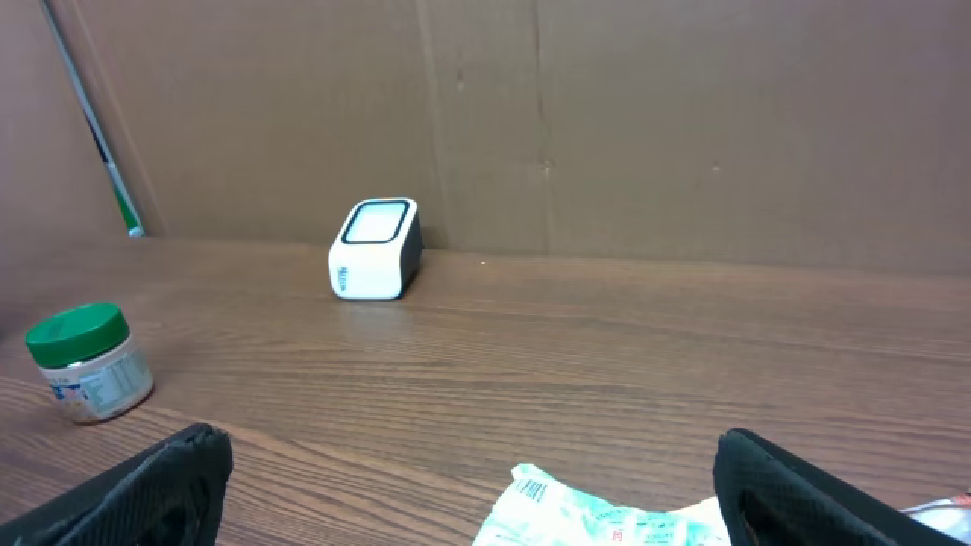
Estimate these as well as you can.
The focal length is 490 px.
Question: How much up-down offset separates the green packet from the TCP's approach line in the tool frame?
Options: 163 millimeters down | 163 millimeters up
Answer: 163 millimeters down

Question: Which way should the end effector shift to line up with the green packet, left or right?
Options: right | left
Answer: right

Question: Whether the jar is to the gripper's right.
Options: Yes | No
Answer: No

